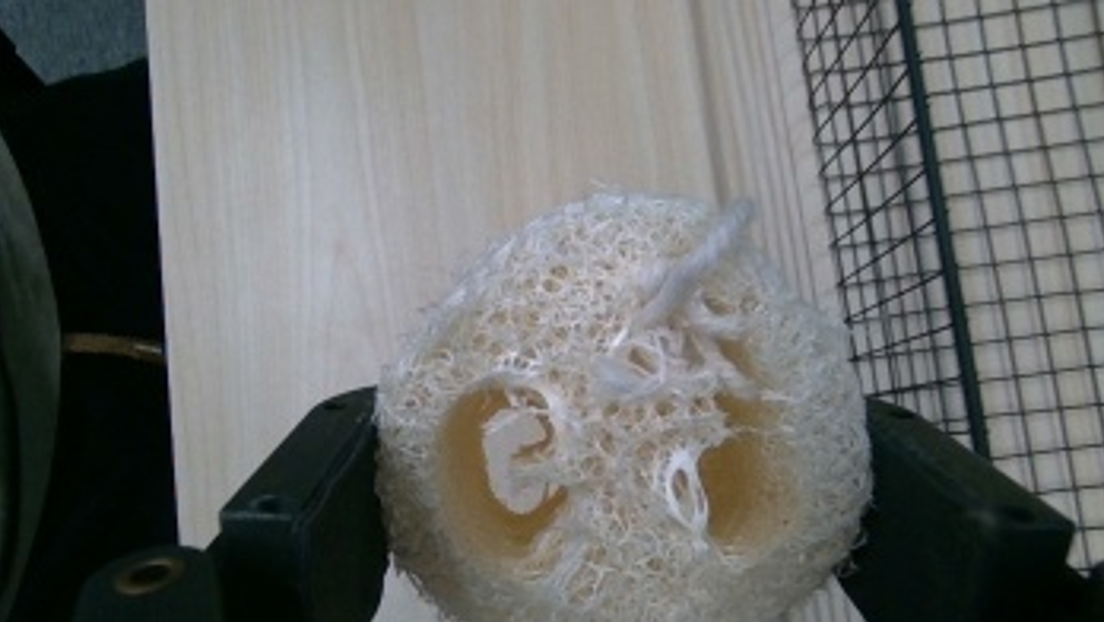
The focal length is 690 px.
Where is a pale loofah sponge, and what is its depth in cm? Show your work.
Pixel: (626, 477)
Opposite edges: (429, 596), (800, 303)
Apparent span = sqrt((800 - 429)**2 + (596 - 303)**2) = 473 px
Real span ~ 5.4 cm
Distance from the camera = focal length * real span / apparent span = 690 * 5.4 / 473 = 7.9 cm
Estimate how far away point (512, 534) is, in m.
0.077
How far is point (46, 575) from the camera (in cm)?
32.7
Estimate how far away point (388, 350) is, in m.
0.250
